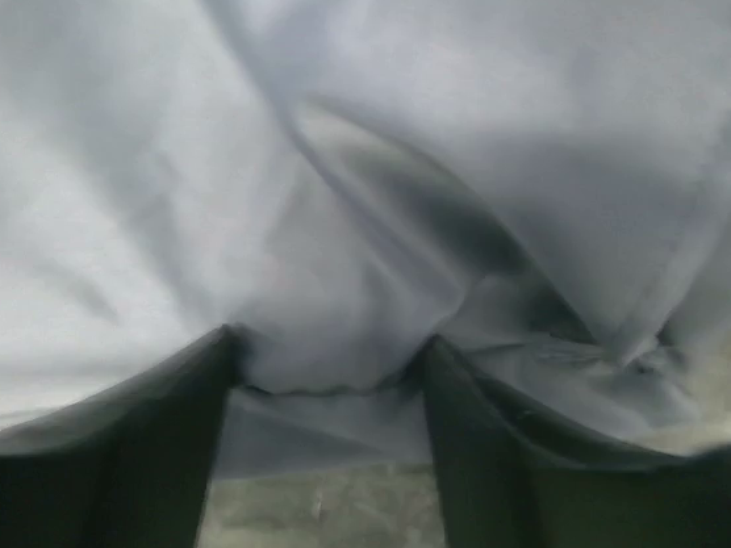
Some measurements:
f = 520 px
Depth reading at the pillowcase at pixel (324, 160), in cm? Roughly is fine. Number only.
13
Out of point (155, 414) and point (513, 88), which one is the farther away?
point (513, 88)
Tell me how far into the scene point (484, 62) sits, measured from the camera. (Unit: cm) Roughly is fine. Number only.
14
